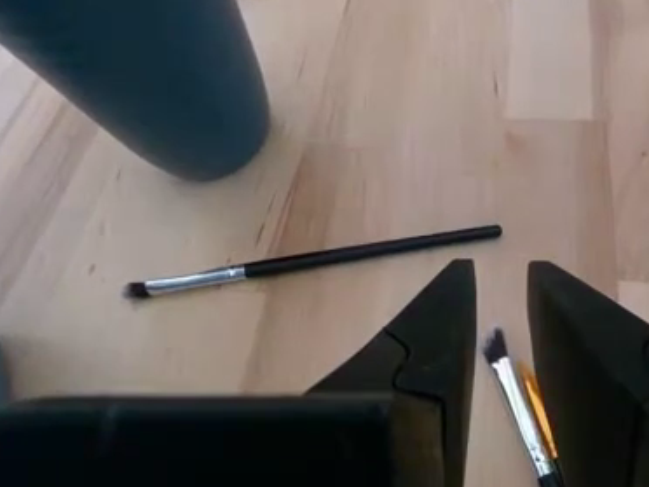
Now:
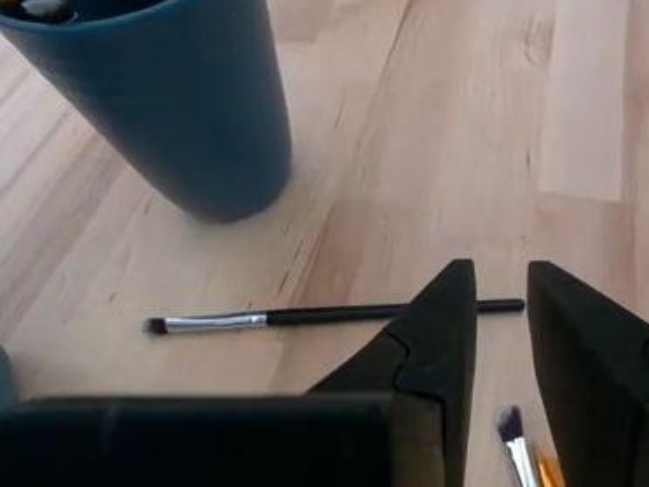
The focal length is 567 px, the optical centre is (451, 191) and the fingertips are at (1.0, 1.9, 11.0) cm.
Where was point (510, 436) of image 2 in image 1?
[495, 357]
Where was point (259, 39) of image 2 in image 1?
out of view
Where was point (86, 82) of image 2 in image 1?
[38, 40]
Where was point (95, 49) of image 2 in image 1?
out of view
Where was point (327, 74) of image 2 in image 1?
[286, 27]
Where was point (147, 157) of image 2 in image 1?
[114, 117]
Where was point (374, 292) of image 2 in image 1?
[349, 235]
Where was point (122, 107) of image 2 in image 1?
[79, 63]
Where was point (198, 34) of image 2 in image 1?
out of view
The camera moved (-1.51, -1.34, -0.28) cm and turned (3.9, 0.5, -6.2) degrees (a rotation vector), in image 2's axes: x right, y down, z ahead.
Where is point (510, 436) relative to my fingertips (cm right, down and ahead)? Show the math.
Same point in image 1: (495, 357)
Lens distortion: small
With the camera's turn undone = (495, 357) rotated by (-3.9, -0.5, 6.2) degrees = (470, 403)
Disparity in x = 470 - 510 = -40 px
Pixels from centre = 470 - 451 = 19 px
Depth = (focal length · move right - pixels from centre · move ahead) / disparity = (567 · (-1.51) - 19 · (-0.28)) / (-40) = (-856.17 - (-5.32)) / (-40) = -850.85 / (-40) = 21.3 cm
Right of the camera = (x - centre x) · depth / focal length = (510 - 451) · 21.3 / 567 = 2.2 cm
Down from the camera = (y - centre y) · depth / focal length = (436 - 191) · 21.3 / 567 = 9.2 cm
Offset = (right, down, depth) - fingertips = (2.2, 9.2, 21.3) - (1.0, 1.9, 11.0) = (1.2, 7.3, 10.3) cm
Would the fingertips close on that exact spot? no
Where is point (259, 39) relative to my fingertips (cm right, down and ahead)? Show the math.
Same point in image 1: out of view, so can't triangulate
Depth ≈ 21.0 cm
Right of the camera = (x - centre x) · depth / focal length = (259 - 451) · 21.0 / 567 = -7.1 cm
Down from the camera = (y - centre y) · depth / focal length = (39 - 191) · 21.0 / 567 = -5.6 cm
Offset = (right, down, depth) - fingertips = (-7.1, -5.6, 21.0) - (1.0, 1.9, 11.0) = (-8.1, -7.5, 10.0) cm
Would the fingertips close on that exact spot? no
